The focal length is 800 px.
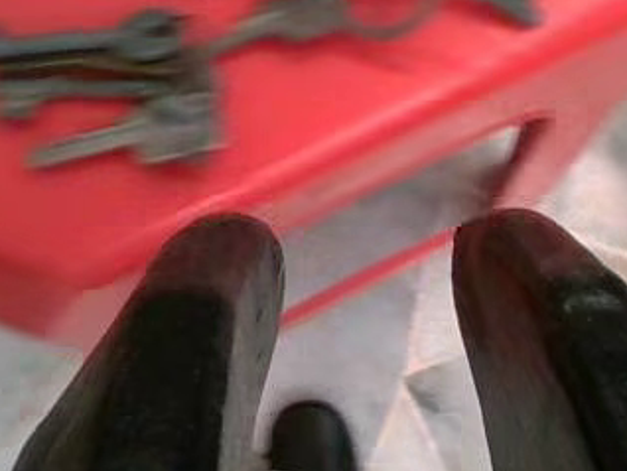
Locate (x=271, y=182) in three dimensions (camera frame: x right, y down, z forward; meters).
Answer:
(-0.012, -0.015, 0.220)

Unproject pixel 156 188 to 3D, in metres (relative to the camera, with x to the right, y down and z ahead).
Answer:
(-0.043, -0.013, 0.218)

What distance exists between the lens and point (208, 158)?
0.721 ft

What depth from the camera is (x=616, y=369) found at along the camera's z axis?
0.06 metres

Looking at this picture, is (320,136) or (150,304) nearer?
(150,304)

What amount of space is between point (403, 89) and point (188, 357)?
0.556 feet

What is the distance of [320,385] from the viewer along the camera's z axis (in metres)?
0.64

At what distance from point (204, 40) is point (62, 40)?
0.125 ft

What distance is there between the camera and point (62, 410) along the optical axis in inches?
2.57

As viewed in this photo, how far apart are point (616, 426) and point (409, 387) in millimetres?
593

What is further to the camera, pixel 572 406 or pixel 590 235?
pixel 590 235

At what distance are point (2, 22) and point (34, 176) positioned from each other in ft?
0.15

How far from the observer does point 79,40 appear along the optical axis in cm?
21.4

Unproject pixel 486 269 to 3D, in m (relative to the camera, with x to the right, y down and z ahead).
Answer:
(0.019, 0.004, 0.090)

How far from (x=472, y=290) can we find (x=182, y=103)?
0.444ft

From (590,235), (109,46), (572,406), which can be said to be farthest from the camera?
(590,235)

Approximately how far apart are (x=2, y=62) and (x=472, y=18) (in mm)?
133

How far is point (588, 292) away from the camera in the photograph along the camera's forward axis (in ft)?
0.24

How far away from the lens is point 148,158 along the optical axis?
0.704 ft

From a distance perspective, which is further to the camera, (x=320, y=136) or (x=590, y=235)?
(x=590, y=235)

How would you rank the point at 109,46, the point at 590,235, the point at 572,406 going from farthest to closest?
the point at 590,235, the point at 109,46, the point at 572,406

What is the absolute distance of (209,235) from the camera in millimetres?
88

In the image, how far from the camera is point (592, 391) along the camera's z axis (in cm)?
6.3
